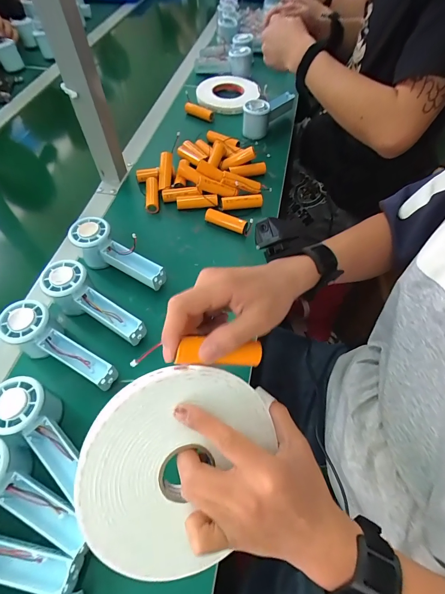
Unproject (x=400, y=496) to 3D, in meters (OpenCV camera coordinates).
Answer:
(0.180, 0.201, 0.318)

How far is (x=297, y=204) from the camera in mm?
737

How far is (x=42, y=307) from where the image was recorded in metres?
0.385

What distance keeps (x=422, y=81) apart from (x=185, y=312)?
48.7 cm

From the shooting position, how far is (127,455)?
22.2cm

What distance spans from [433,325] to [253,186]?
371mm

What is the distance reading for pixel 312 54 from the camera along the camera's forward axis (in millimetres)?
518

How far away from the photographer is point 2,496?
0.967 feet

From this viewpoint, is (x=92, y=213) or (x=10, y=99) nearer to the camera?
(x=92, y=213)

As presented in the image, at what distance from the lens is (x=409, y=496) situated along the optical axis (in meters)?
0.314

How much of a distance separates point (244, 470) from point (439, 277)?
24.8 centimetres

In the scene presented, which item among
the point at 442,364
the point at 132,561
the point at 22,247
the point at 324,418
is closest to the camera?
the point at 132,561

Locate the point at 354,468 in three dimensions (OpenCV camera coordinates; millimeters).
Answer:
(149, 193, 355)

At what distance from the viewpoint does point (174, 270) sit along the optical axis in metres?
0.483

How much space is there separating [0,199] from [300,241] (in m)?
0.710

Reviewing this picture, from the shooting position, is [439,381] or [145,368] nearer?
[439,381]

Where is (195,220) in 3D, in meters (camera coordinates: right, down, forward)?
(-0.047, -0.132, 0.542)

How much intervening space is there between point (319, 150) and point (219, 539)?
2.514 feet

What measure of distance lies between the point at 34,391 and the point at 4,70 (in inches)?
39.60

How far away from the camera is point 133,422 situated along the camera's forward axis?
222 mm

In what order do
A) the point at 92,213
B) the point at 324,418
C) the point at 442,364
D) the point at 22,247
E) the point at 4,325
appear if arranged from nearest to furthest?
1. the point at 442,364
2. the point at 4,325
3. the point at 324,418
4. the point at 92,213
5. the point at 22,247

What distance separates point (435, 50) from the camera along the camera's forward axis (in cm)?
42.0

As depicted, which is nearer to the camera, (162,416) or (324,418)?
(162,416)
